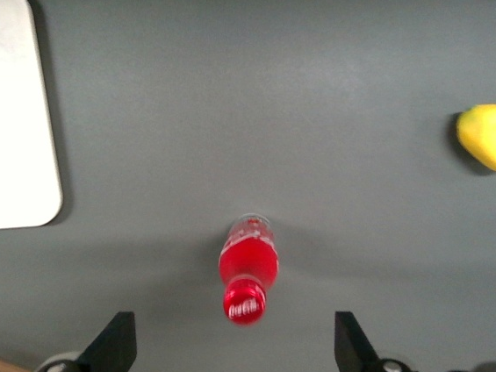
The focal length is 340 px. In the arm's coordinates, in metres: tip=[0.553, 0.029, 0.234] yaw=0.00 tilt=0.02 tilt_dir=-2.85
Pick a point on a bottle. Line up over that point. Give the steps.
Bottle: at (249, 262)
Going straight down, the gripper lands at: (244, 243)
Gap right in the picture ≈ 0.005 m
Gap up in the picture ≈ -0.009 m
Picture right, in the arm's axes = (cos(yaw), sin(yaw)) = (cos(0.00), sin(0.00)) = (1.000, 0.000)
Picture up, in the arm's axes = (-sin(yaw), cos(yaw)) = (0.000, 1.000)
Move = gap right * picture right + gap up * picture up = 0.005 * (1.000, 0.000) + (-0.009) * (0.000, 1.000) = (0.005, -0.009) m
Goal = tip + move = (0.553, 0.029) + (0.005, -0.009) = (0.558, 0.020) m
Distance to move = sqrt(0.005^2 + (-0.009)^2) = 0.010 m
Lined up already (within 0.02 m)? 0.010 < 0.02, so yes
